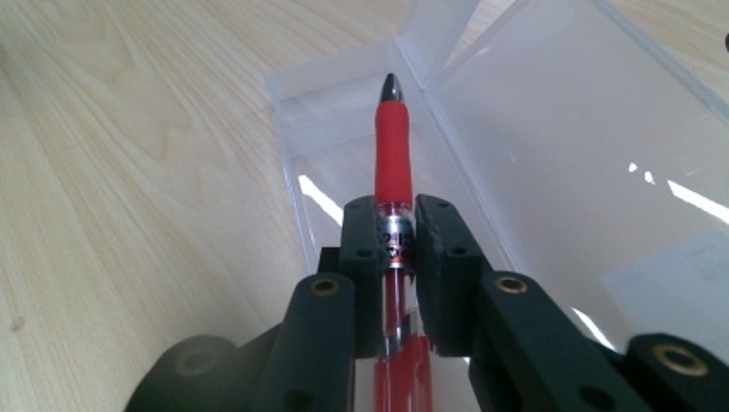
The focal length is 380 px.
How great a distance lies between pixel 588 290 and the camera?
0.479 feet

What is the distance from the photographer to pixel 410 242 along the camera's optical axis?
95mm

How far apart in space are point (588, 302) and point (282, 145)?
0.16 meters

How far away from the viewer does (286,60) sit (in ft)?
0.75

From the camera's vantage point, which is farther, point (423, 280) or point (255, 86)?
point (255, 86)

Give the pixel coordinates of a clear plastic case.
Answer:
(549, 129)

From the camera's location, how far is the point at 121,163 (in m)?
0.20

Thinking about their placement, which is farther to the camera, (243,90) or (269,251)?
(243,90)

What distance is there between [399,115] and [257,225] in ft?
0.28

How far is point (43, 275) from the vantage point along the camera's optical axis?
0.17m

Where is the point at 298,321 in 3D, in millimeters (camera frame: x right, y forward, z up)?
(-11, 61, -19)

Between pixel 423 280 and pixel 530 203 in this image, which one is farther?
pixel 530 203

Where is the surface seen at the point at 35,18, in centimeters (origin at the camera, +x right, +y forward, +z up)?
(-24.5, 27.8, 14.0)

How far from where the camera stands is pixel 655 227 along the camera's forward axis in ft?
0.51

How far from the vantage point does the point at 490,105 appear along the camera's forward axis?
0.19m

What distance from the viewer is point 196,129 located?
0.21 metres

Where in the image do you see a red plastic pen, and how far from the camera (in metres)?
(392,155), 0.114 metres

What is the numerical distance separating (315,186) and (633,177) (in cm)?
14.6

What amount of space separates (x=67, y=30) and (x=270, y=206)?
0.23m
